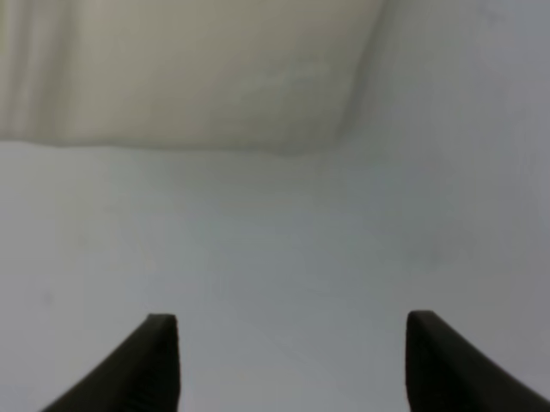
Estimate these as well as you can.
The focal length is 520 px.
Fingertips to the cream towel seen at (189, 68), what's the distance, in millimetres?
Around 110 mm
